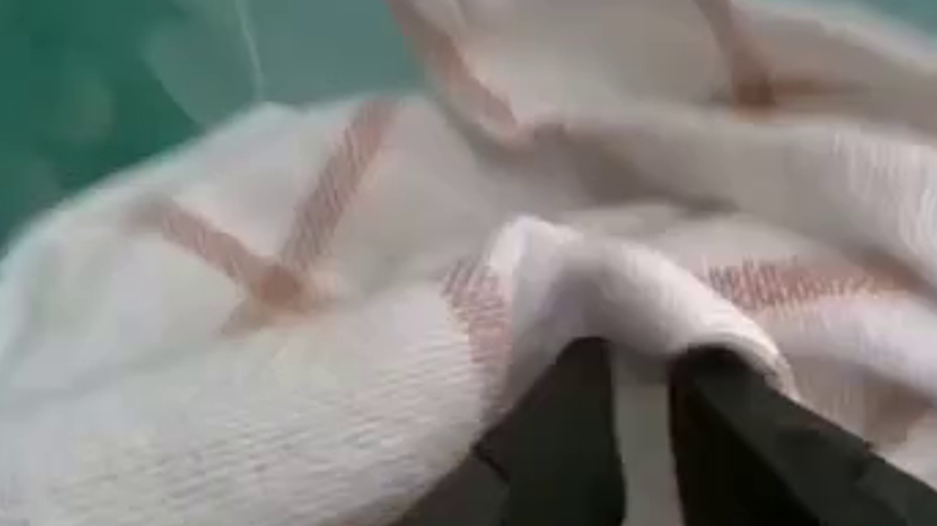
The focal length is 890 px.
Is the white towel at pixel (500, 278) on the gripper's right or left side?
Left.
